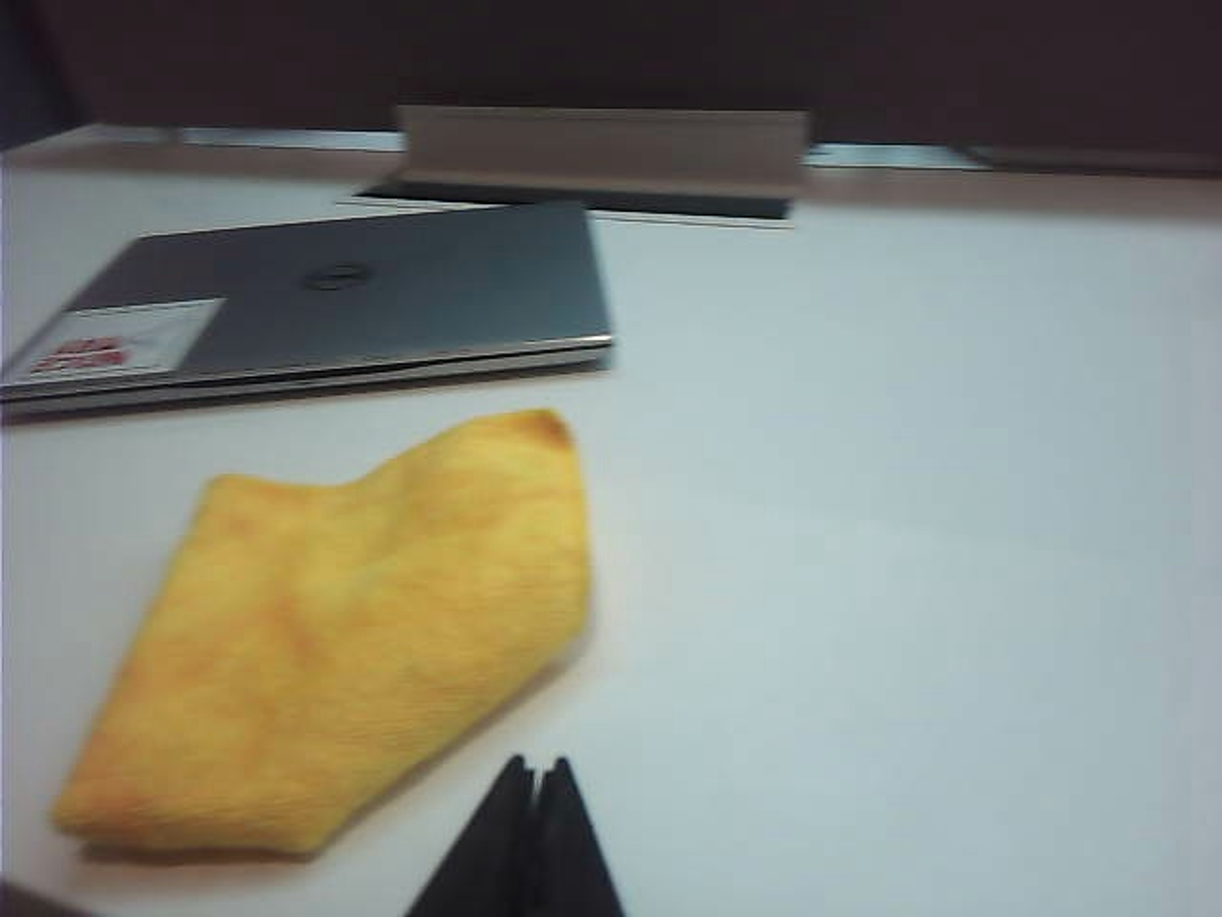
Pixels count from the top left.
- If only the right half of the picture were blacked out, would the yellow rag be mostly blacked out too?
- no
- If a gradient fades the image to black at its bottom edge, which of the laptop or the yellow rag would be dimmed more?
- the yellow rag
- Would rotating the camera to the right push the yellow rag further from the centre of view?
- yes
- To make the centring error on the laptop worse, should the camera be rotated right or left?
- right
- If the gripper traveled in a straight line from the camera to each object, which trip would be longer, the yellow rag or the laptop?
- the laptop
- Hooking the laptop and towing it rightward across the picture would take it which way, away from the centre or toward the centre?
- toward the centre
